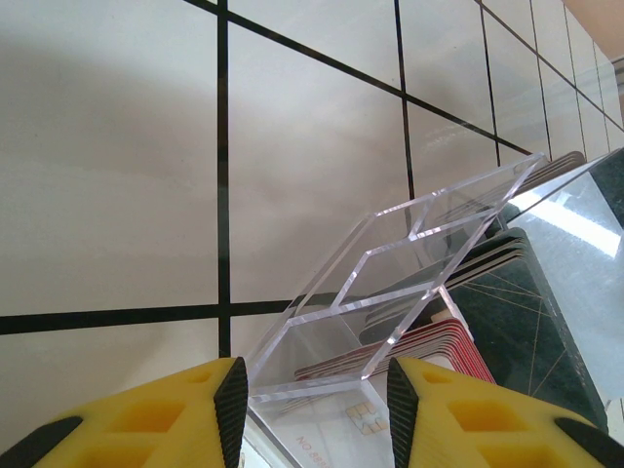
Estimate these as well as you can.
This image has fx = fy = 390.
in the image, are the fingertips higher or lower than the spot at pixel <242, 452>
higher

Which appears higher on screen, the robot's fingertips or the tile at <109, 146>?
the tile at <109, 146>

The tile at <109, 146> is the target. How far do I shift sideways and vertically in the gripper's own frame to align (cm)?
5.5 centimeters left / 4.8 centimeters up

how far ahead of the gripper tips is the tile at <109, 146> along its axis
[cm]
3.4 centimeters

